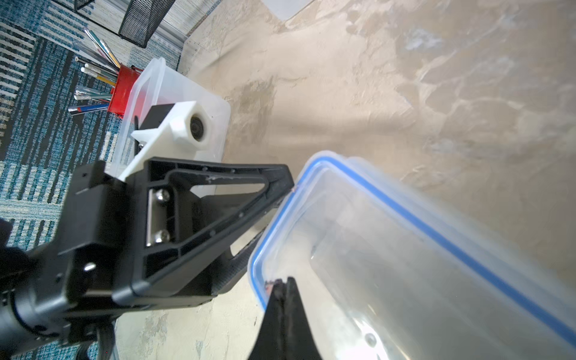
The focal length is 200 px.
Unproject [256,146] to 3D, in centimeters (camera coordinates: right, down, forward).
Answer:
(-3.4, -3.4, 23.8)

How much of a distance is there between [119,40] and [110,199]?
2.100 ft

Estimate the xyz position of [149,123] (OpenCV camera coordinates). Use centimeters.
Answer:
(-11.2, -4.3, 16.8)

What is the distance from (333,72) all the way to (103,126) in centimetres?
59.5

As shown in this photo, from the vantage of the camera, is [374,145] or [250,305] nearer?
[374,145]

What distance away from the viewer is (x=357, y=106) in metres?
0.159

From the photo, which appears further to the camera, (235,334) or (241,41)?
(241,41)

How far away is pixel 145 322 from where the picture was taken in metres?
0.356

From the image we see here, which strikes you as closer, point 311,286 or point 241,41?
point 311,286

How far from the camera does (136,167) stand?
0.133 m

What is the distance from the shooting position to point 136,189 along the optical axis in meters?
0.113

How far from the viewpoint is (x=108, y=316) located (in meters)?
0.116

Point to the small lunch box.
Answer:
(405, 249)

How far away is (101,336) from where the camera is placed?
0.115m

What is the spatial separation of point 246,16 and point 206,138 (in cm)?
25.4

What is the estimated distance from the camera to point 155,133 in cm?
15.5

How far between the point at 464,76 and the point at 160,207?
185 mm

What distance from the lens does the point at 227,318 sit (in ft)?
0.706
